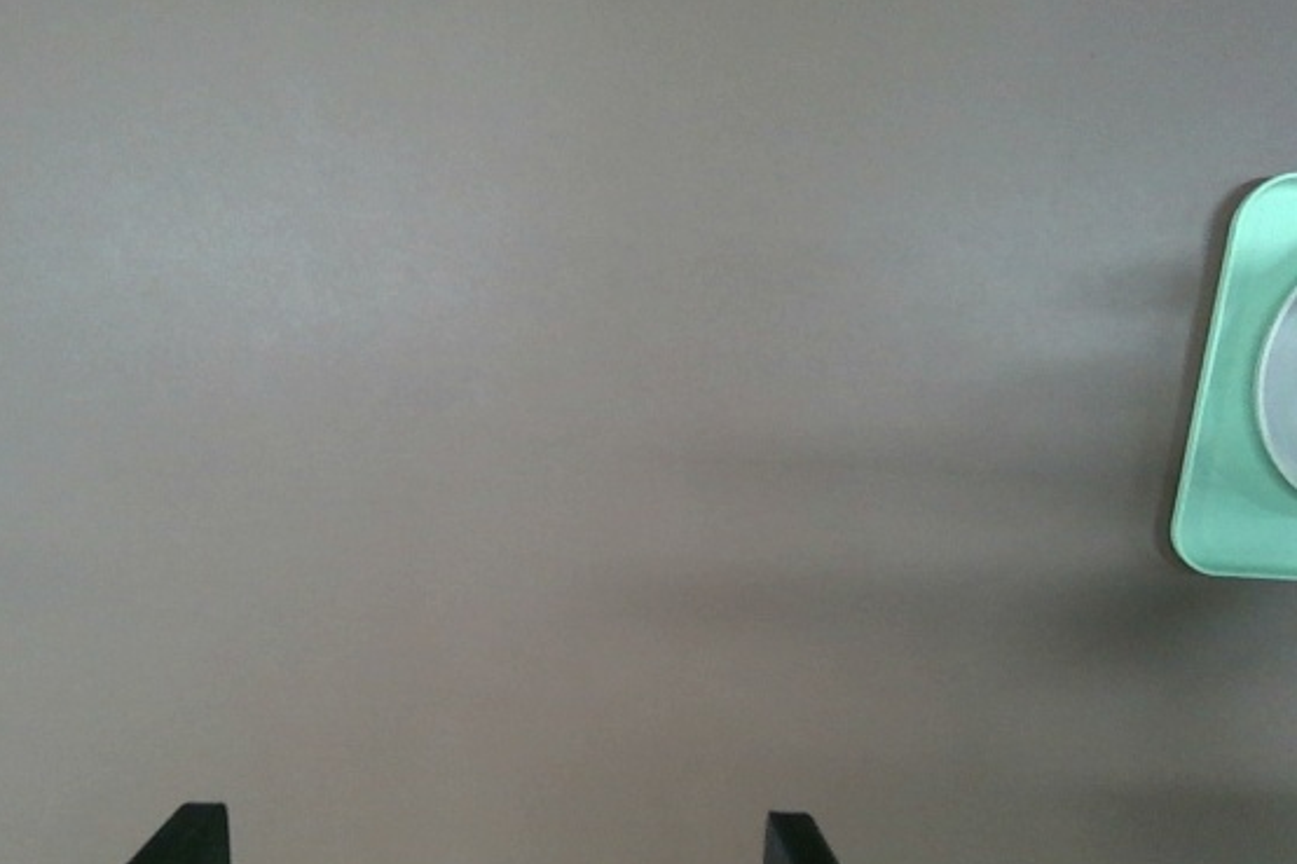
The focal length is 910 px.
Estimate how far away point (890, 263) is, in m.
0.60
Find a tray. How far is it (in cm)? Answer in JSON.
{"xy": [1230, 394], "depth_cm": 60.6}
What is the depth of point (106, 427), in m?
0.62
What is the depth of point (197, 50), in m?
0.57
